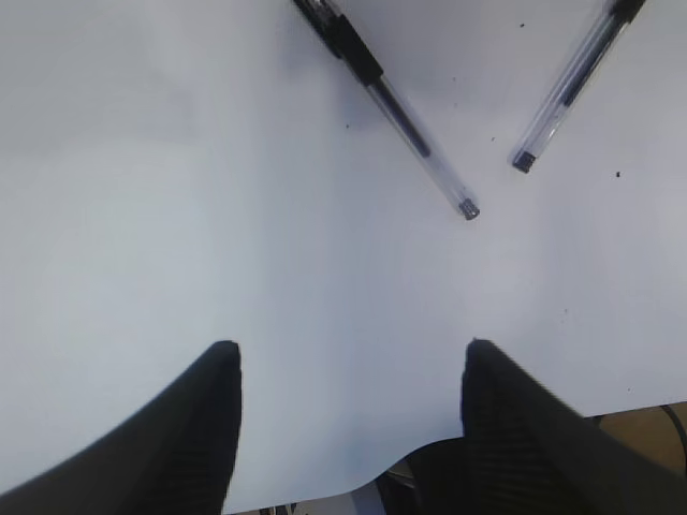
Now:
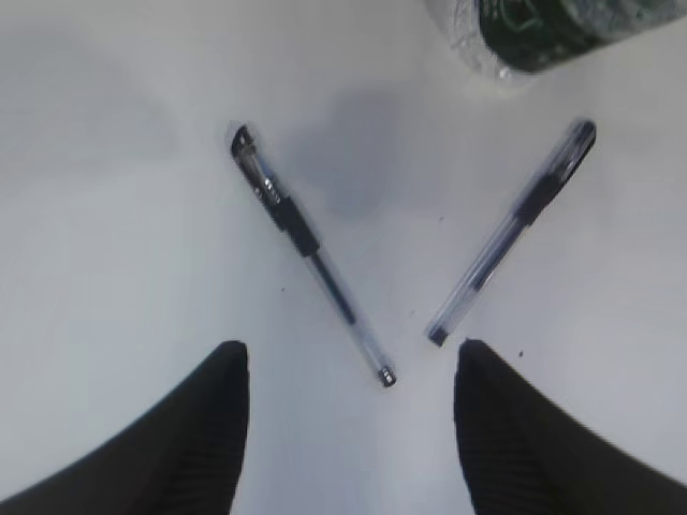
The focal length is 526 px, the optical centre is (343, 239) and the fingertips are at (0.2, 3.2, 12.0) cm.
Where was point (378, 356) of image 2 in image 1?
[458, 188]
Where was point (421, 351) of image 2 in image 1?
[505, 177]
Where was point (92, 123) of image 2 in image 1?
out of view
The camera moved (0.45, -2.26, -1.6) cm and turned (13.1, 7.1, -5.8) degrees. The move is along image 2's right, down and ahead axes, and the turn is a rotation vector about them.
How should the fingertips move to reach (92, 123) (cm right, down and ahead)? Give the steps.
Same point in image 1: out of view, so can't triangulate
Depth ≈ 23.8 cm
Right of the camera ≈ -11.2 cm
Down from the camera ≈ -5.2 cm
From the fingertips = (right, down, depth) − fingertips = (-11.2, -5.2, 23.8) − (0.2, 3.2, 12.0) = (-11.4, -8.4, 11.8) cm
Would the fingertips close on that exact spot? no
